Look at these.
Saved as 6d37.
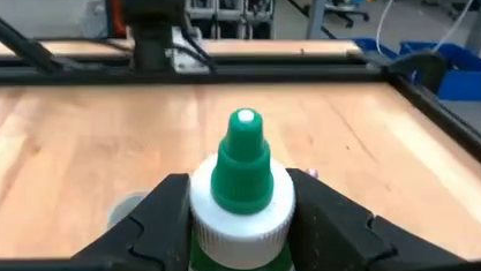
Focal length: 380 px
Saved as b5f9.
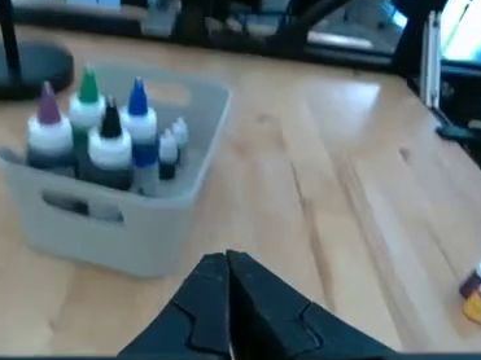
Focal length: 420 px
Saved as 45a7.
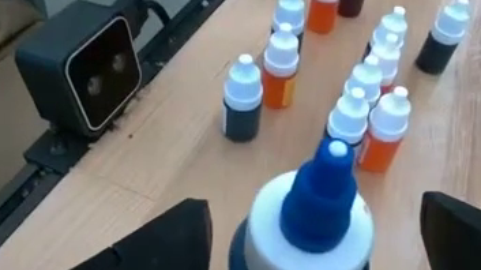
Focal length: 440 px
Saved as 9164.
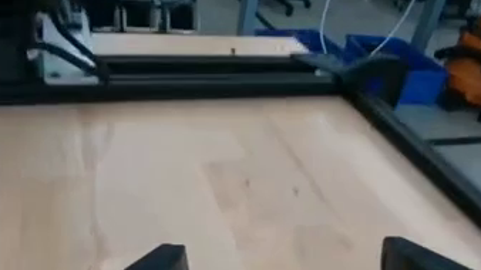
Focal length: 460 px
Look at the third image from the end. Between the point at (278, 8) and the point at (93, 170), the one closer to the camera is the point at (93, 170).
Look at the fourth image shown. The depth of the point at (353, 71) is 54.4 centimeters.
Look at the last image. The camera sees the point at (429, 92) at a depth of 252.4 centimeters.
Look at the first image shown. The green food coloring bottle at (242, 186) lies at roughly 8.6 centimeters from the camera.
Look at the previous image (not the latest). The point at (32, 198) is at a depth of 20.4 centimeters.
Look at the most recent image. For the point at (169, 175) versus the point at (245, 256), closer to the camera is the point at (245, 256).
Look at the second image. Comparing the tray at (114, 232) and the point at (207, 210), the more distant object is the point at (207, 210).
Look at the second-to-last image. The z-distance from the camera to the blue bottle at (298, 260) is 8.7 centimeters.
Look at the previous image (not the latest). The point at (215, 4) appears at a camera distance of 30.3 centimeters.
